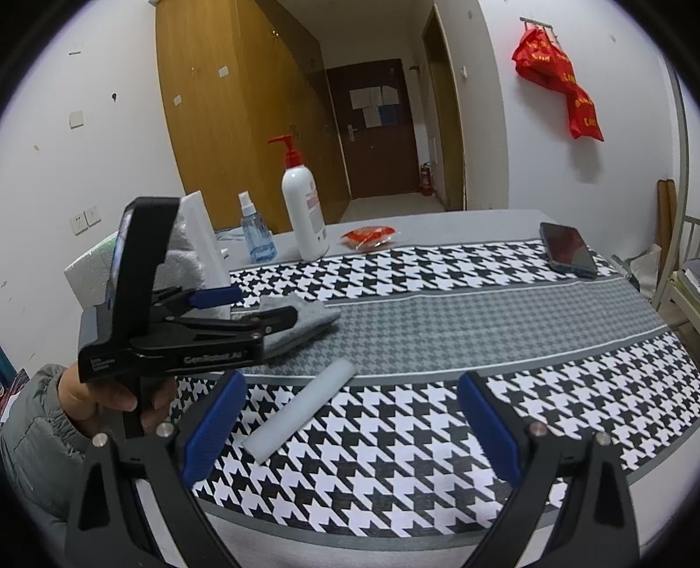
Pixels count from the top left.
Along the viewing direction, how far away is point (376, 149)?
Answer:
3.357 m
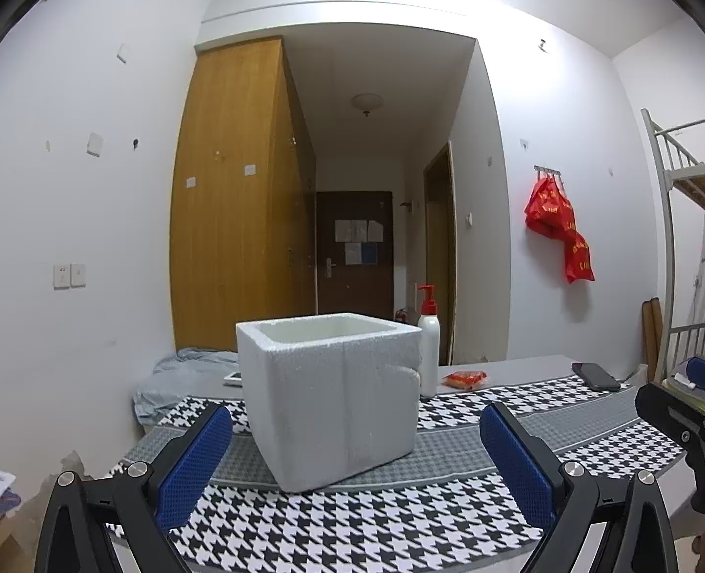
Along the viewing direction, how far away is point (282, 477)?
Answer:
0.248 m
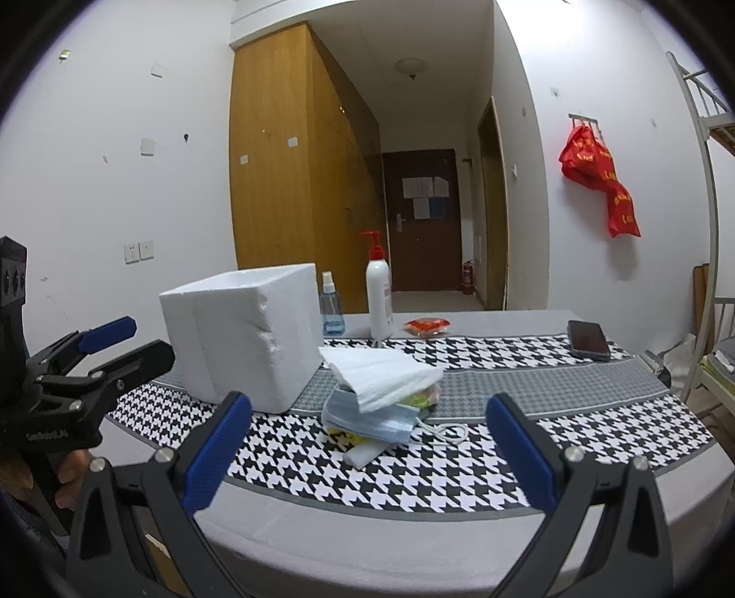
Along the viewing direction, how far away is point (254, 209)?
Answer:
1.587 m
